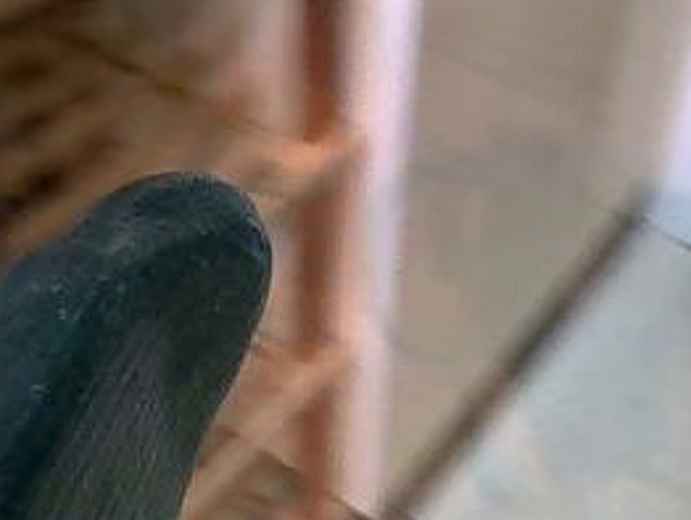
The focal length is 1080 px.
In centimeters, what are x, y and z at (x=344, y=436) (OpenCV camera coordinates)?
(0.1, 13.0, 83.5)

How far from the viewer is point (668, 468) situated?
1.008 meters

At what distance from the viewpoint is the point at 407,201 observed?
0.650 m

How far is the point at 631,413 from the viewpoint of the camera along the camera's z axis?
1055mm

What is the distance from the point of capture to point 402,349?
30.51 inches

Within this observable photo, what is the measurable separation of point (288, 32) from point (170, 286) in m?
0.496

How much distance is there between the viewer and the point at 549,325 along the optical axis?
1.130 m

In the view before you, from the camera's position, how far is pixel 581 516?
38.41 inches

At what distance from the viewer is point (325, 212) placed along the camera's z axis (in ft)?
2.132

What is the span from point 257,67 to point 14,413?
53.6 cm

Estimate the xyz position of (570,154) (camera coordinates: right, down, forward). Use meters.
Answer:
(0.189, -0.088, 0.886)

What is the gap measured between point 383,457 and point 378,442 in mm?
24

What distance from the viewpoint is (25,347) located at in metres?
0.069

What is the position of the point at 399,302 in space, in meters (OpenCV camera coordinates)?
(0.037, 0.027, 0.727)

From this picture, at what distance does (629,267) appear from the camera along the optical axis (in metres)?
1.199

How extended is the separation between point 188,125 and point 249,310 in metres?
0.537
